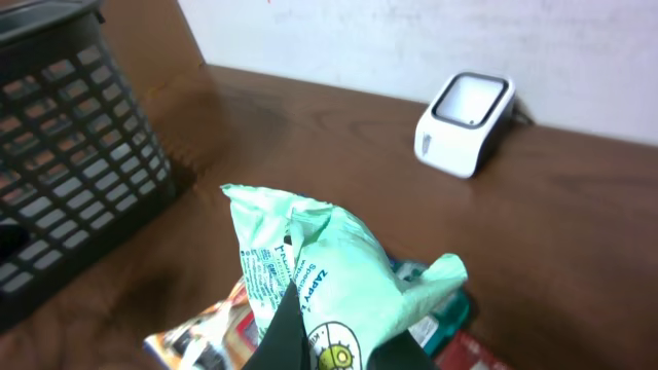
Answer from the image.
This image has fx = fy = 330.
- I need the actual distance from point column 364, row 157 to point column 217, row 76, not the on-screen one. Report lengths in metres. Round it. Format: JSON
- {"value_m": 0.53}
- I need the actual distance from point column 581, row 87 to point column 458, row 350, not the on-screen one. Report lengths in metres. Round it. Format: JSON
- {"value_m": 0.36}
- I need the actual distance from point column 51, row 245 to point column 124, row 28, not the on-screen one. Report lengths in metres. Round it. Format: JSON
- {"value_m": 0.59}
- What distance is point column 458, row 350 from the camera at in metres? Round it. Format: JSON
- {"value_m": 0.27}
- Would you say point column 51, row 245 sits under 0.3 m away from the camera? Format: JSON
- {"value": false}
- Point column 217, row 76 — depth in metres? Round it. Format: JSON
- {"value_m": 0.84}
- Please report the distance between the lens and point column 364, row 157. Report lengths in metres. Round it. Format: JSON
- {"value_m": 0.50}
